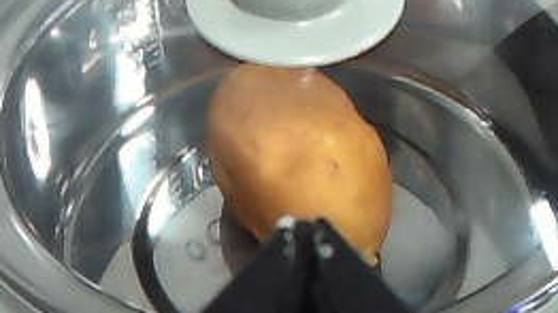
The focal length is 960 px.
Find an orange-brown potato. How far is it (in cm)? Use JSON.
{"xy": [297, 152], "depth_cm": 34.1}
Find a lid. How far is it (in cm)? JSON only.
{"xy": [510, 96], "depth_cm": 39.6}
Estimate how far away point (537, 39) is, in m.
0.374
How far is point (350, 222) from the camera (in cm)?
34.0
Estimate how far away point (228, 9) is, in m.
0.301
